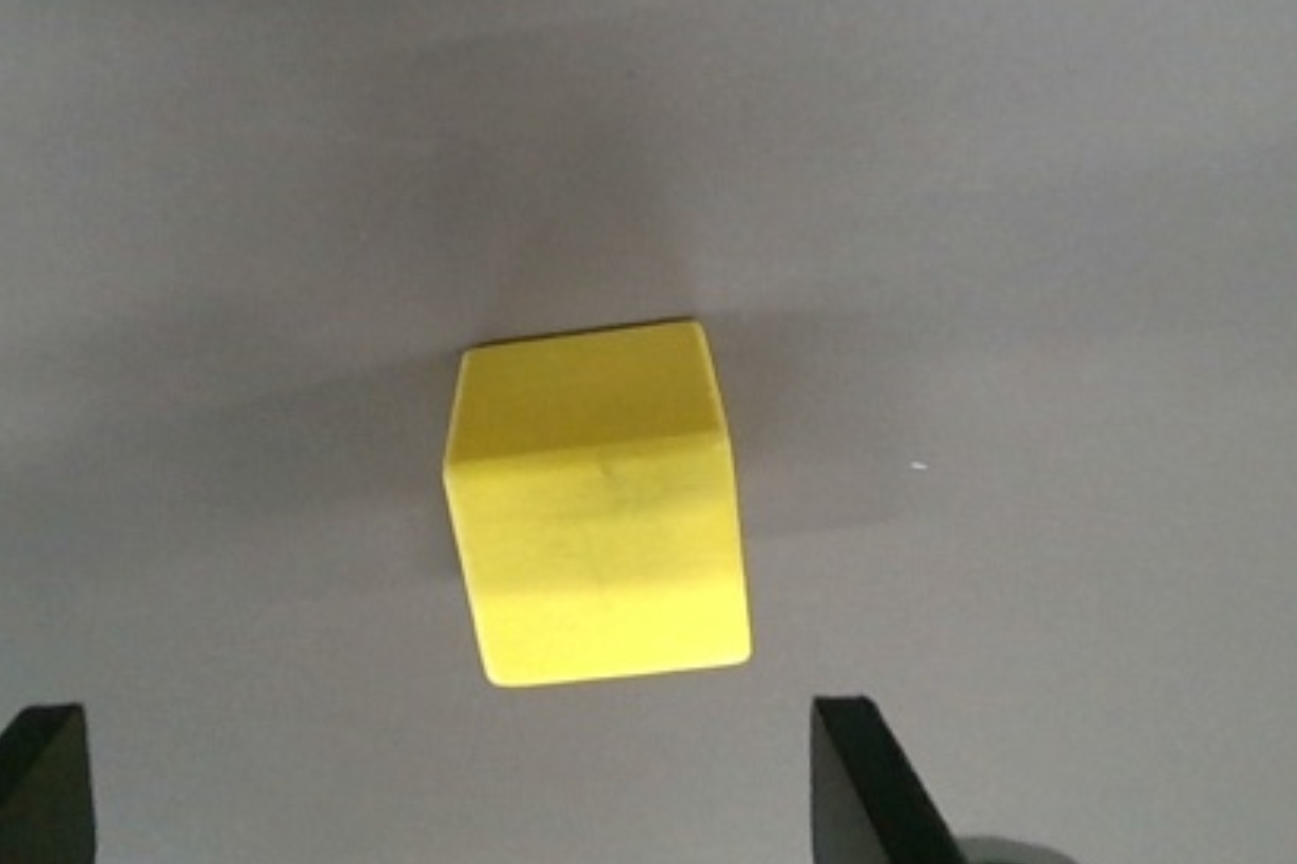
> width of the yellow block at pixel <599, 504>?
Roughly 4.8 centimetres.
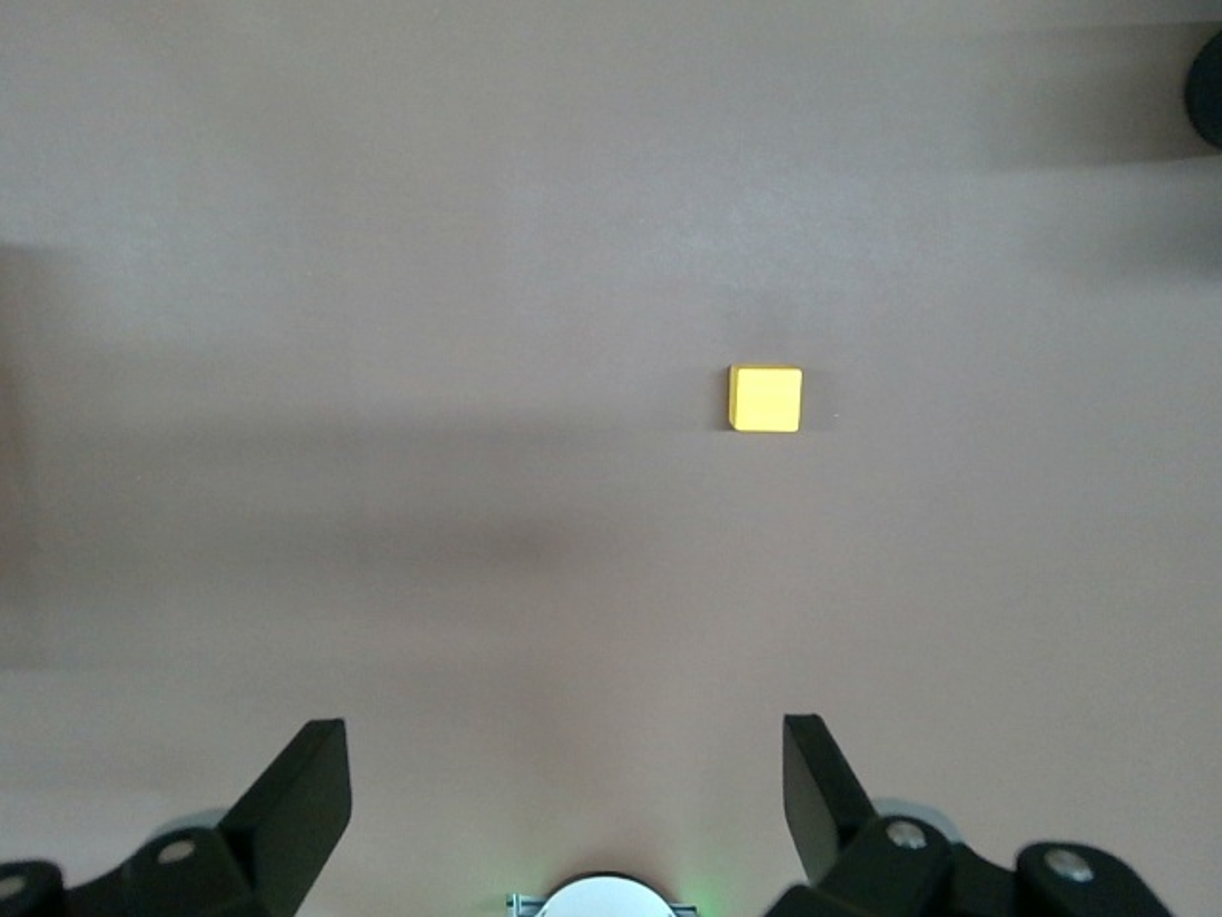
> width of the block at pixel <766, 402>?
Roughly 5.6 centimetres.
